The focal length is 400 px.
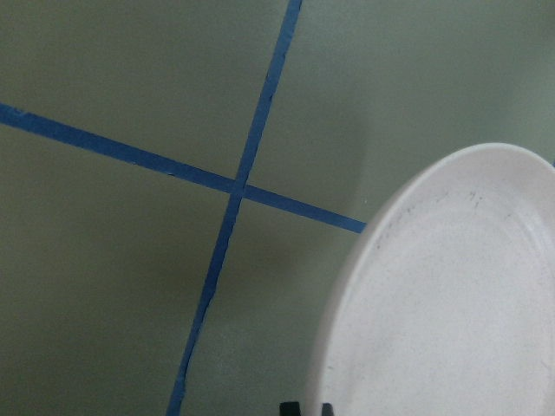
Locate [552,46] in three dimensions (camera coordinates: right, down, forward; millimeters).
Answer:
(308, -184, 449)

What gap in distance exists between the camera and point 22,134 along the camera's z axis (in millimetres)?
219

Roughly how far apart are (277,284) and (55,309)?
0.496ft

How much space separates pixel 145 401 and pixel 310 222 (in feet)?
0.568

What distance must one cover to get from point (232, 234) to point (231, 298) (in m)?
0.048

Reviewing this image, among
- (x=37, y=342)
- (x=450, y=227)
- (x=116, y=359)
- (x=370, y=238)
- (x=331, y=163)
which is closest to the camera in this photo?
(x=370, y=238)

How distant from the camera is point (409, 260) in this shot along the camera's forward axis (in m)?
0.201

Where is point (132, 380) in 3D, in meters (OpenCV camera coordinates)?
(-0.097, 0.113, 0.268)

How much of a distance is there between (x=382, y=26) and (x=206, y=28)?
0.496 ft

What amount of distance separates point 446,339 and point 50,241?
22.8 cm

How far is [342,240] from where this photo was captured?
1.112 feet

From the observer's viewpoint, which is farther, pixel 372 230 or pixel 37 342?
pixel 37 342

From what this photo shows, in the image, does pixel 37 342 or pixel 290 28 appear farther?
pixel 290 28

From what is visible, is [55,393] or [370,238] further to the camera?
[55,393]

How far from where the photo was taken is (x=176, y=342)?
27.9 cm

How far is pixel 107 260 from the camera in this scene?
0.250m

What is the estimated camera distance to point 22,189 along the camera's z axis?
0.223 metres

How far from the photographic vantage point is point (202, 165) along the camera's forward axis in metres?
0.271

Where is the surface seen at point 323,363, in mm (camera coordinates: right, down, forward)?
(16, 55, 145)

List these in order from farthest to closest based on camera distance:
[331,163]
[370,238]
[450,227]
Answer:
[331,163] → [450,227] → [370,238]

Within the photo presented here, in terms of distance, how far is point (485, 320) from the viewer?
0.229 m

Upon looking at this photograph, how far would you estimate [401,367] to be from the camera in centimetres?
20.0

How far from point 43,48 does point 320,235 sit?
22.3 centimetres
